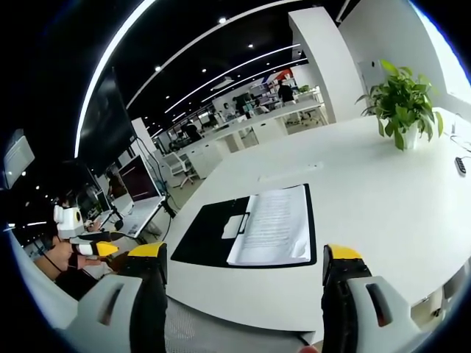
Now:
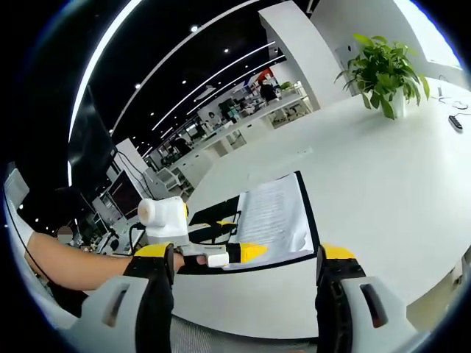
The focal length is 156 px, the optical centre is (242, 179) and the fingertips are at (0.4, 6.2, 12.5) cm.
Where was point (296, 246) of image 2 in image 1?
[297, 253]
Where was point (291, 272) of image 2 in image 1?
[291, 274]
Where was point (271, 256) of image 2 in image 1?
[274, 258]
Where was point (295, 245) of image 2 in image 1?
[296, 252]
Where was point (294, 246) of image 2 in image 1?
[294, 253]
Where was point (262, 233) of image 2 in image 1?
[268, 237]
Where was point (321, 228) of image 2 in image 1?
[319, 240]
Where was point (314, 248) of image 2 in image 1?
[311, 257]
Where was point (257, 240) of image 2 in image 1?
[262, 242]
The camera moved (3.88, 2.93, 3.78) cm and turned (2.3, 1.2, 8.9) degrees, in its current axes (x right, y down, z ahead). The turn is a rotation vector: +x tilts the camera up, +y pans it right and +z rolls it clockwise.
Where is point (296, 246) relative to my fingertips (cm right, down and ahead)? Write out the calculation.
Match in image 1: (297, 253)
Lens distortion: too large to triangulate
Depth by eye ~ 26.7 cm
Right of the camera ~ 10.6 cm
Down from the camera ~ 12.9 cm
From the fingertips = (right, down, depth) - fingertips = (10.6, 12.9, 26.7) - (0.4, 6.2, 12.5) = (10.2, 6.7, 14.2) cm
Would closing now pinch that exact spot? no
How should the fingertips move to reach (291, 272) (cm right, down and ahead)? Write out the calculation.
Match in image 1: (291, 274)
Lens distortion: too large to triangulate
Depth by eye ~ 24.0 cm
Right of the camera ~ 9.0 cm
Down from the camera ~ 17.1 cm
From the fingertips = (right, down, depth) - fingertips = (9.0, 17.1, 24.0) - (0.4, 6.2, 12.5) = (8.6, 10.9, 11.5) cm
Would closing now pinch that exact spot? no
